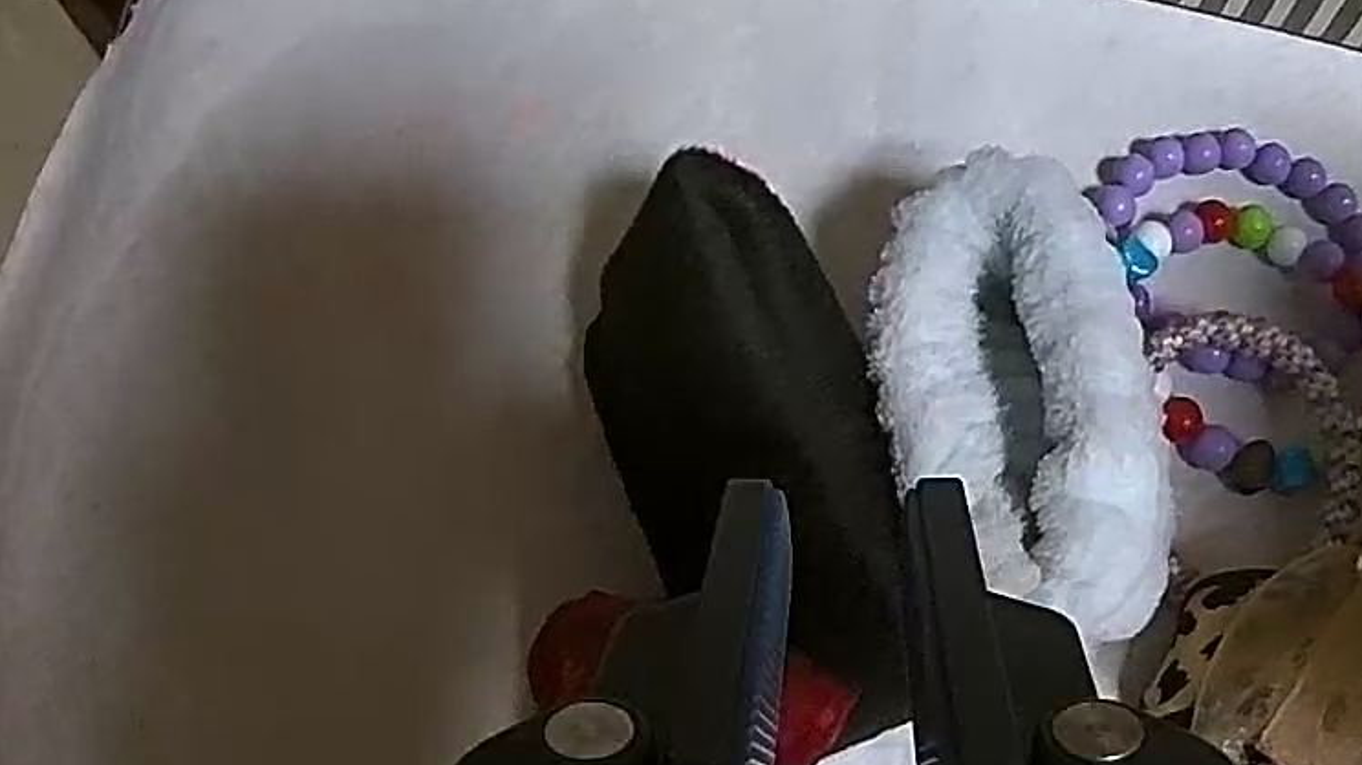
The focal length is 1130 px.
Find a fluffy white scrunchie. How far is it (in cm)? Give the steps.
Position in the image: (1005, 339)
Endpoints: (888, 435), (1151, 369)
Size in pixels = √((1151 − 888)² + (435 − 369)²) = 271 px
Physical size ≈ 4.4 cm
Depth = focal length × physical size / size in pixels = 1130 × 4.4 / 271 = 18.3 cm
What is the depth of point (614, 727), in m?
0.077
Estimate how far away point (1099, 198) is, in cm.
24.0
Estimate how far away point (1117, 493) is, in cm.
16.9
